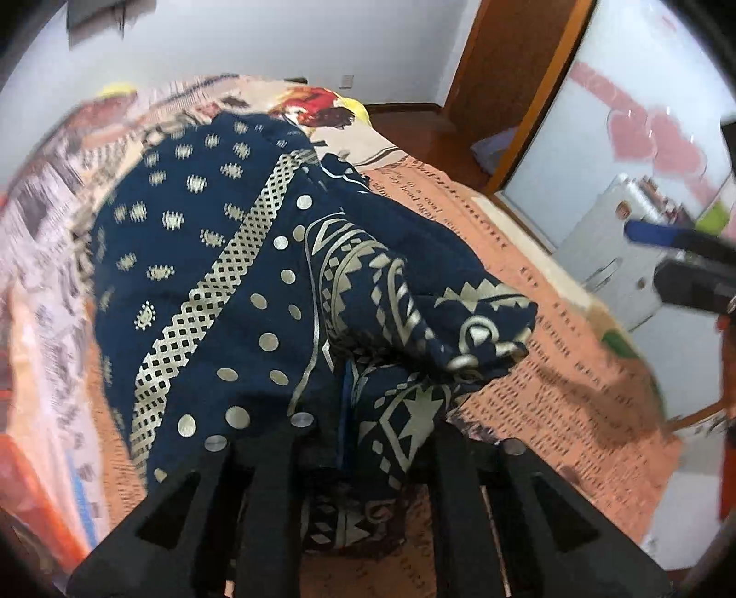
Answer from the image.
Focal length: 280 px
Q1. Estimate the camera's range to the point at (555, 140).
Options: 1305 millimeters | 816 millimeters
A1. 816 millimeters

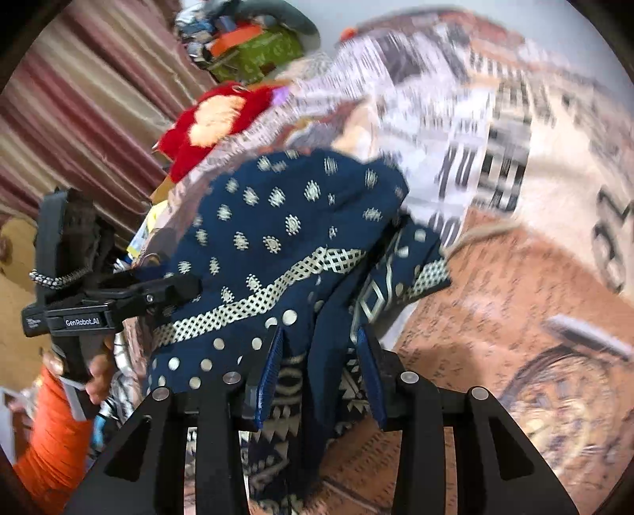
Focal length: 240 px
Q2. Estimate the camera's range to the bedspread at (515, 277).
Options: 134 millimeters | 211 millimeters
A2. 134 millimeters

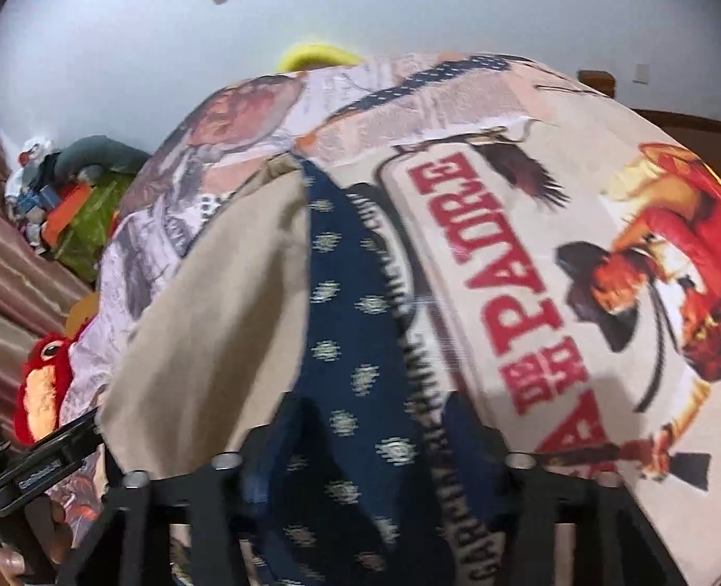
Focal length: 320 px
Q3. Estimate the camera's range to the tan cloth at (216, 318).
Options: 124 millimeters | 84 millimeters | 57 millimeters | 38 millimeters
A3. 124 millimeters

